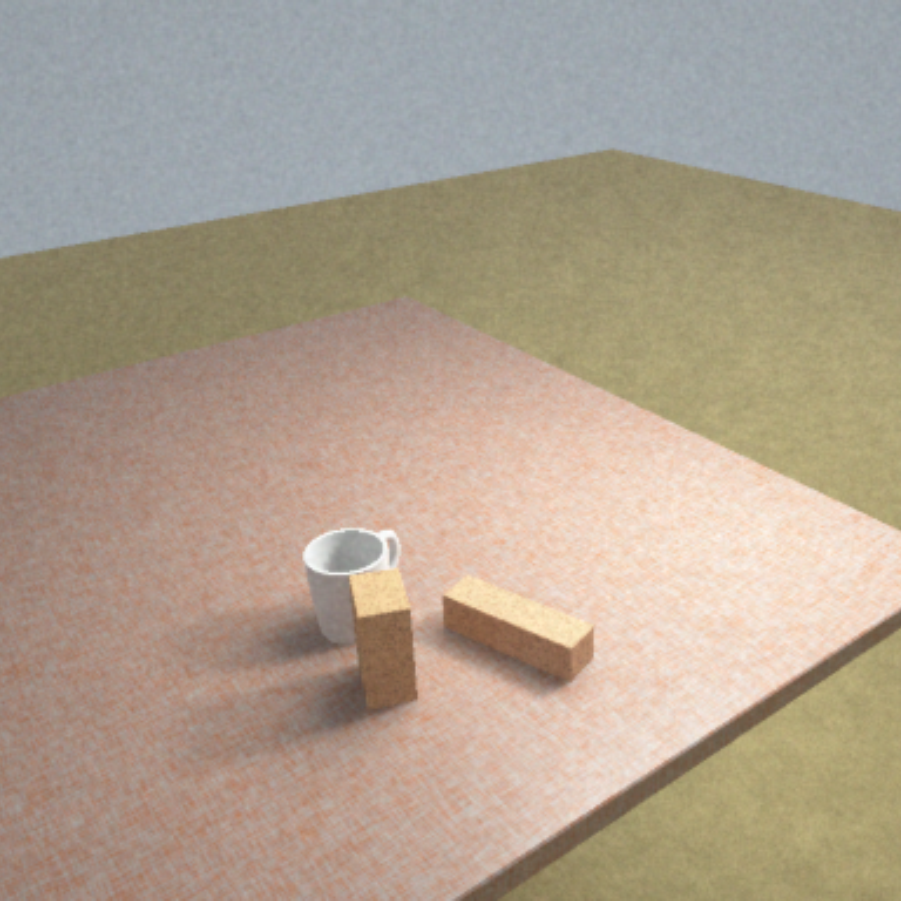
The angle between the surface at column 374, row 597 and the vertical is 90°.
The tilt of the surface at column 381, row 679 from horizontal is 90°.
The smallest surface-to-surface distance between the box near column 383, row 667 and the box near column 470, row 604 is 54 millimetres.
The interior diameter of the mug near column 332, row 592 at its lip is 72 millimetres.
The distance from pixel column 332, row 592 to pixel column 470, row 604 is 129 millimetres.
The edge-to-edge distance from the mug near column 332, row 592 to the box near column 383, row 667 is 25 millimetres.
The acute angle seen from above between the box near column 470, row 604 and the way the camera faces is 51°.
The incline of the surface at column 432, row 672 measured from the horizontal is 0°.
